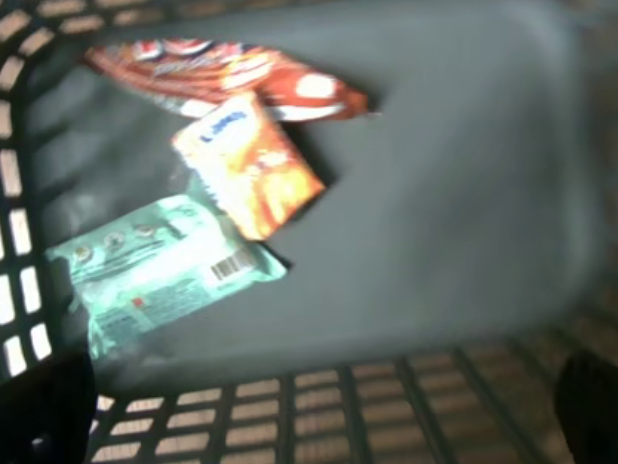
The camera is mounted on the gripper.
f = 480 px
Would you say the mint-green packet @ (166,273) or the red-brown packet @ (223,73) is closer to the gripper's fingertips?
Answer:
mint-green packet
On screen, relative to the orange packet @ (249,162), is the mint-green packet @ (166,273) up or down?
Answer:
down
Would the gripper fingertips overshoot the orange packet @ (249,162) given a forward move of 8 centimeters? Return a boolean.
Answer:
False
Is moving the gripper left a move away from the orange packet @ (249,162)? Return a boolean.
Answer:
False
